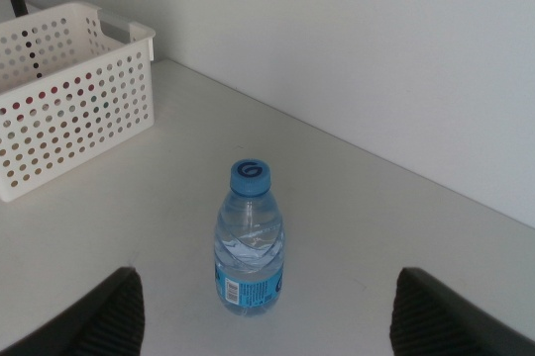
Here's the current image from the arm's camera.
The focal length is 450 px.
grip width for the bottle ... 60 millimetres.
